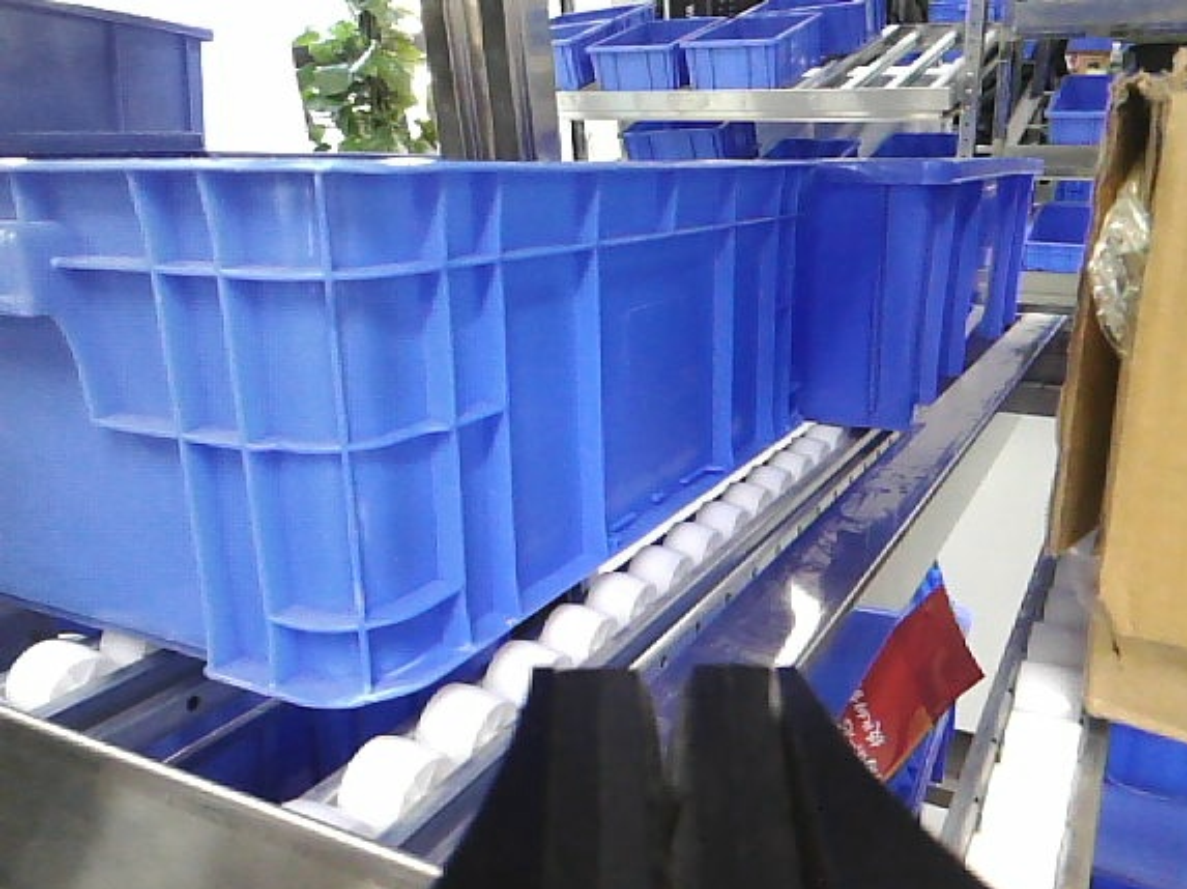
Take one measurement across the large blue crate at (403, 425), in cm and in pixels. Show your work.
Physical size ~ 16.1 cm
Edge pixels: (403, 158), (403, 693)
Apparent size = 693 - 158 = 535 px
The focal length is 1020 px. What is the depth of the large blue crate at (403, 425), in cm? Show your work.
Depth = focal length * physical size / apparent size = 1020 * 16.1 / 535 = 30.7 cm
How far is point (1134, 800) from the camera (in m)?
1.06
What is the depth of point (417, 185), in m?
0.29
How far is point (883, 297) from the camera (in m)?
0.65
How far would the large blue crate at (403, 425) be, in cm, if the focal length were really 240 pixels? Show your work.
Depth = focal length * physical size / apparent size = 240 * 16.1 / 535 = 7.2 cm
